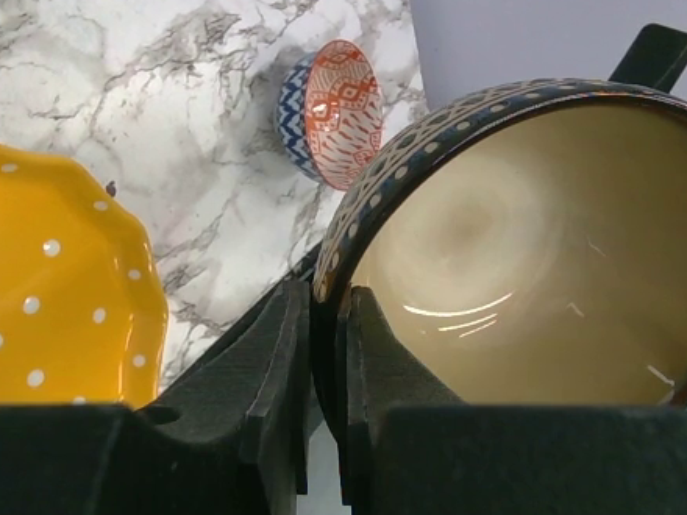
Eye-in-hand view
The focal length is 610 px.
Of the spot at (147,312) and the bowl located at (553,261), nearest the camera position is the bowl located at (553,261).
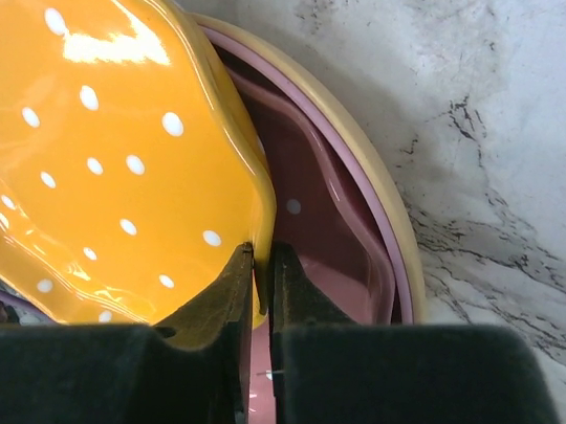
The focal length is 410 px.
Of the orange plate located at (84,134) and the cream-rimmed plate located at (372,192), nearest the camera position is the cream-rimmed plate.
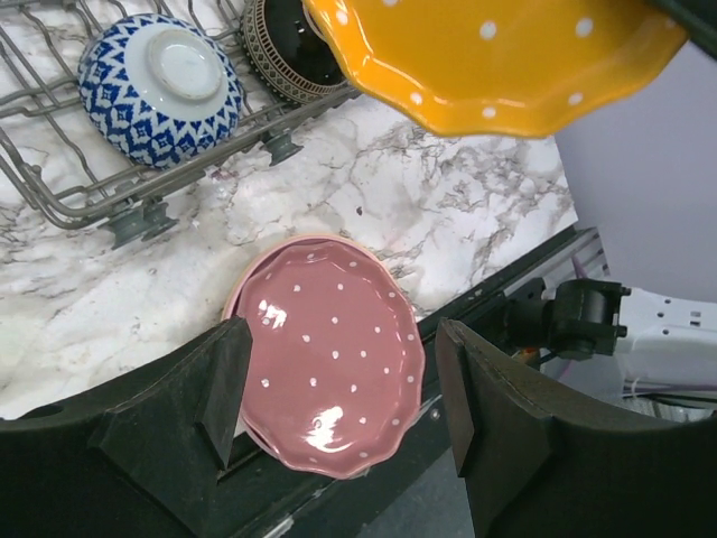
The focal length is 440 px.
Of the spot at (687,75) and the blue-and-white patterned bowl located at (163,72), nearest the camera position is the blue-and-white patterned bowl located at (163,72).
